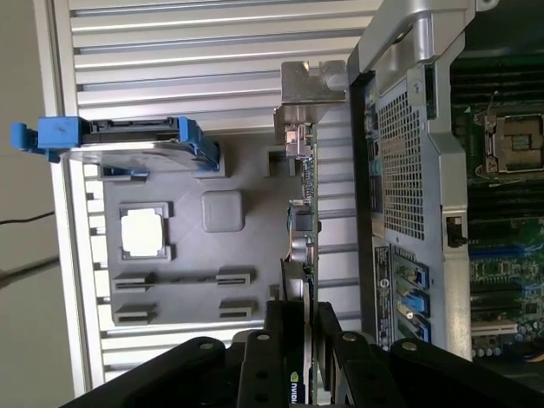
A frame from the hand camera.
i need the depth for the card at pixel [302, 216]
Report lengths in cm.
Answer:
17.5
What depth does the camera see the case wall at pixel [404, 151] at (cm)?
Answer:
26.5
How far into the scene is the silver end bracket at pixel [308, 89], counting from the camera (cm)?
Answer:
14.6
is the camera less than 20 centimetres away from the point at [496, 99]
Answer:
no
